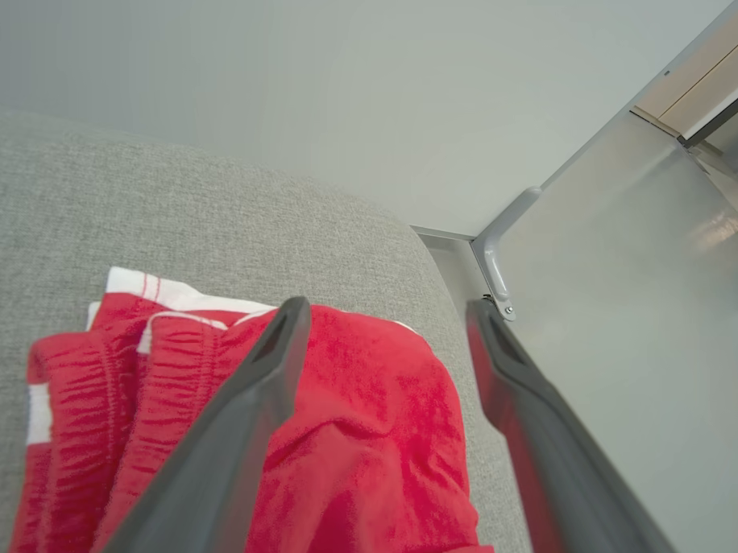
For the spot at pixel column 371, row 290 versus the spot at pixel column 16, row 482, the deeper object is the spot at pixel column 371, row 290.
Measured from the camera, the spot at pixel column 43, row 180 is 186 mm away.
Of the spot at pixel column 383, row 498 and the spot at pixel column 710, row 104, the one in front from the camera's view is the spot at pixel column 383, row 498.
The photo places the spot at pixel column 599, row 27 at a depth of 513 mm.
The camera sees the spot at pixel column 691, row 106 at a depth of 3454 mm.
